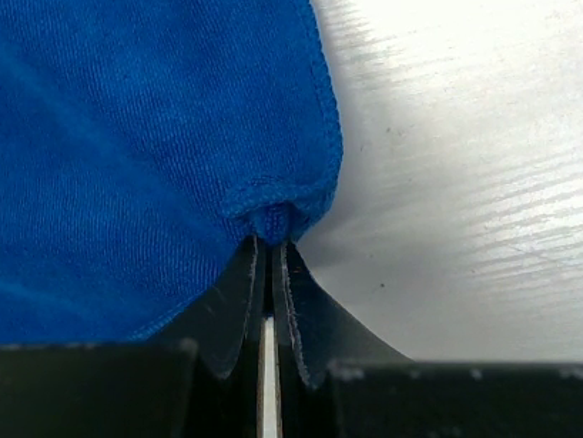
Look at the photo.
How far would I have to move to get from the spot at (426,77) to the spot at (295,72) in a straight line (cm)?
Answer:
3.6 centimetres.
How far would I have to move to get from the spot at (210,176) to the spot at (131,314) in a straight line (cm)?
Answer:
5.2 centimetres.
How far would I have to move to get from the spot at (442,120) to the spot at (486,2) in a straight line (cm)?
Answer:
3.2 centimetres.
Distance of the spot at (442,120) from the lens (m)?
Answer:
0.152 metres.
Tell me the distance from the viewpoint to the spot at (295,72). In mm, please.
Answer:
154 millimetres.
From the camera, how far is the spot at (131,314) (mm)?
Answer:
174 millimetres.
